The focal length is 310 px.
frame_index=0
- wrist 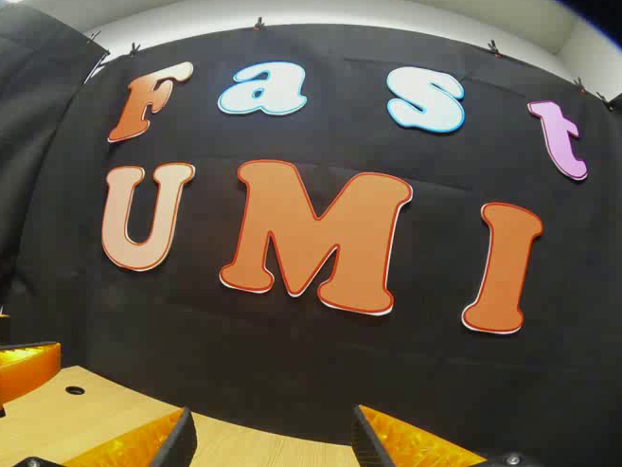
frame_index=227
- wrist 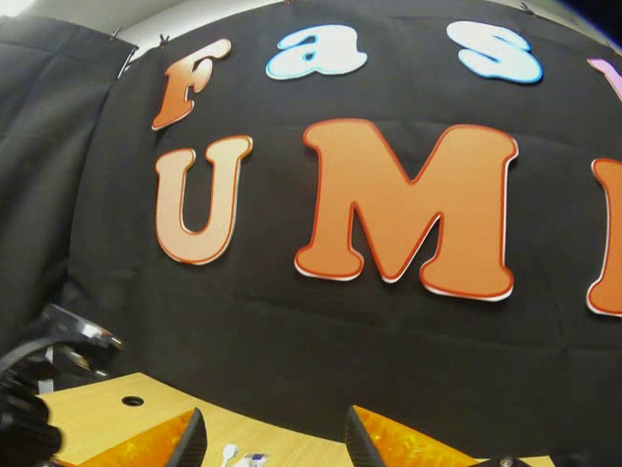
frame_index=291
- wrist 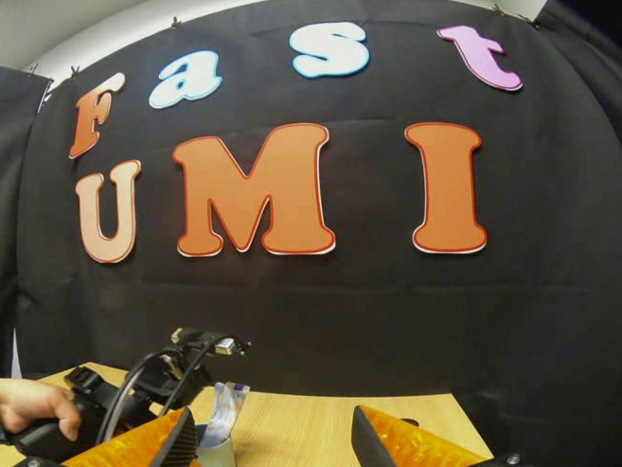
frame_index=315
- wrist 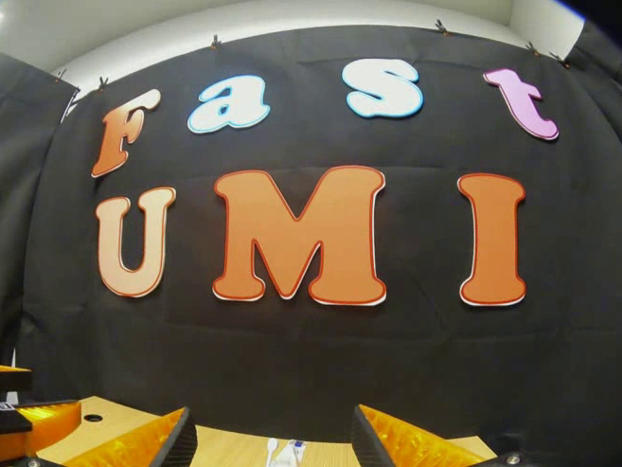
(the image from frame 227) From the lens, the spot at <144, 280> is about 68.3 cm away.
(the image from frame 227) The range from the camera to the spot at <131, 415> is 44.6 cm.
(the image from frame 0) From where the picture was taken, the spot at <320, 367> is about 55.4 cm away.
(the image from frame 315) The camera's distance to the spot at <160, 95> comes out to 80.7 cm.
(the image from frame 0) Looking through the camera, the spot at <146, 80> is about 79.2 cm away.
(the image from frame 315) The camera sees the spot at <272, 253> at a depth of 59.5 cm.
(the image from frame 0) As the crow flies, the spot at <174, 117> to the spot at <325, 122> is 42.1 cm.
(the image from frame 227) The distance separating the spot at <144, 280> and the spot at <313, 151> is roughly 54.6 cm.
